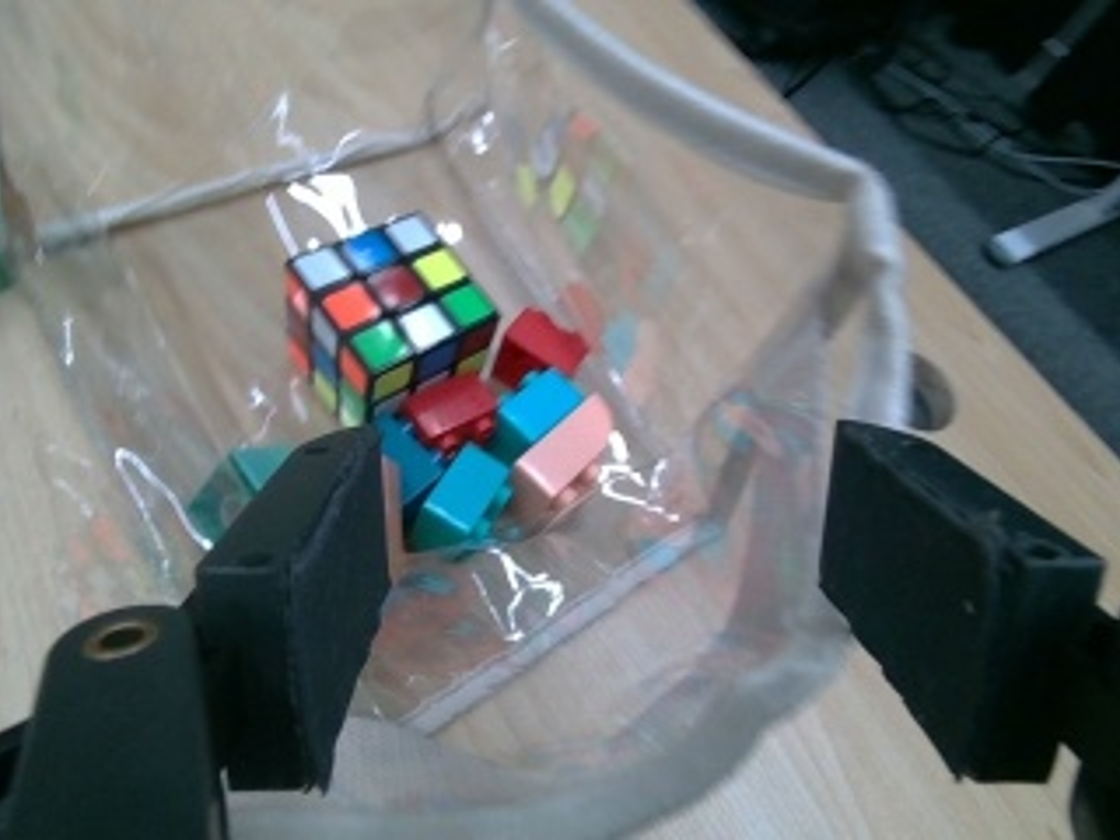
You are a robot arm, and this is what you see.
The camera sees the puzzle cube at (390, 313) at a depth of 26 cm.
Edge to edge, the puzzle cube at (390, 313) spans 8 cm.
